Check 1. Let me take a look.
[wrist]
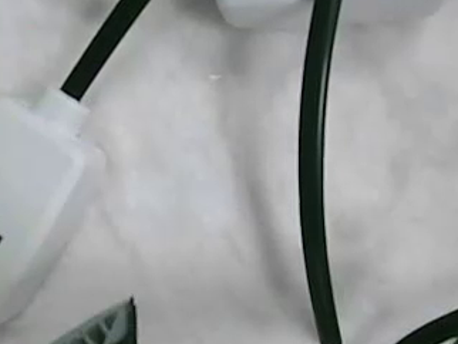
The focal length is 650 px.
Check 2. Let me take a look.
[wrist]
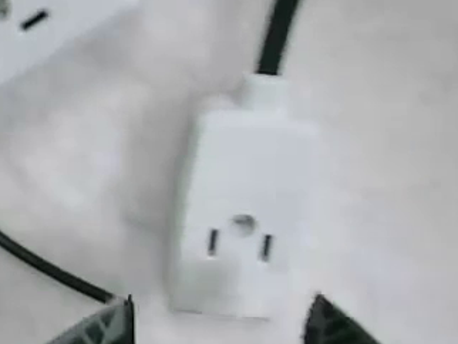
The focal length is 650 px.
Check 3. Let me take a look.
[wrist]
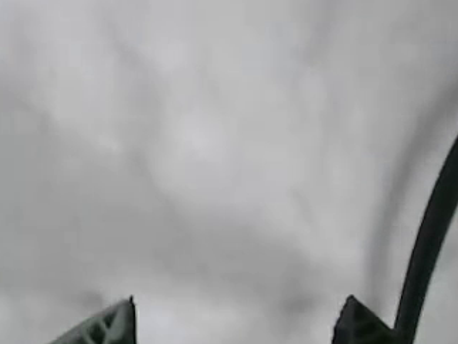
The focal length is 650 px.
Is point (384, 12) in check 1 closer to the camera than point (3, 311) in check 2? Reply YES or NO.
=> YES
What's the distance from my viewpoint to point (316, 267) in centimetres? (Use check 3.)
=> 12.6 cm
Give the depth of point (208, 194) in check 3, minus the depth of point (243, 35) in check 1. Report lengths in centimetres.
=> -2.1 cm
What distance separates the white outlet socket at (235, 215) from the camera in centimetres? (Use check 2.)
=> 14.8 cm
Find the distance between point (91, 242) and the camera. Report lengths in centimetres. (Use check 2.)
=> 14.9 cm
